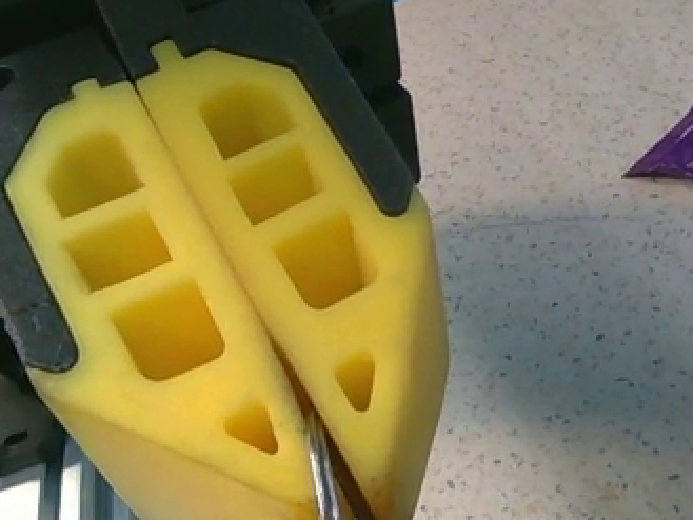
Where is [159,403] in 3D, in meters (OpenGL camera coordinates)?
(-0.020, -0.016, -0.092)

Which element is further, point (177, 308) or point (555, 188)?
point (555, 188)

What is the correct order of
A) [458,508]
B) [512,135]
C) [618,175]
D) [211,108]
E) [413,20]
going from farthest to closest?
[413,20], [512,135], [618,175], [458,508], [211,108]

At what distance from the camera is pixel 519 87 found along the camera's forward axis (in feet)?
1.664

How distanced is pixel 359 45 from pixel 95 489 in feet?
0.908

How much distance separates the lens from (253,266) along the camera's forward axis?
9.9 cm

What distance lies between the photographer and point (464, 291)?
1.274 feet

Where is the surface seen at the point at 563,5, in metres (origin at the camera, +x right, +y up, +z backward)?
(0.154, 0.180, -0.572)

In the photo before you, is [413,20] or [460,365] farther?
[413,20]

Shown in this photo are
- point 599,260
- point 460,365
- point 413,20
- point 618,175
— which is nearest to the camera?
point 460,365

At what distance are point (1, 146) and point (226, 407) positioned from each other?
0.146ft

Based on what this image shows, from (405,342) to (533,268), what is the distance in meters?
0.304

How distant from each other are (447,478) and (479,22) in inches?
14.69

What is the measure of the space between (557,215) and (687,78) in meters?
0.138

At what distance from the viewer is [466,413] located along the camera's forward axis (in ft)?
1.104

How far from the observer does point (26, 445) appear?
1.230 feet

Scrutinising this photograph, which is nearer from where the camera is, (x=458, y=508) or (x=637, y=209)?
(x=458, y=508)

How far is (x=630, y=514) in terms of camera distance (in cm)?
28.5

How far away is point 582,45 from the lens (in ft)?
1.722

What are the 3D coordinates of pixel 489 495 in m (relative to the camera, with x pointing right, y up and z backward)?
(0.054, -0.088, -0.306)

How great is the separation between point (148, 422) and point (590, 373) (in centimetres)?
27.5

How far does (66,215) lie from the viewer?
0.103 meters

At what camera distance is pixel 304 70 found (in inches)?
4.33
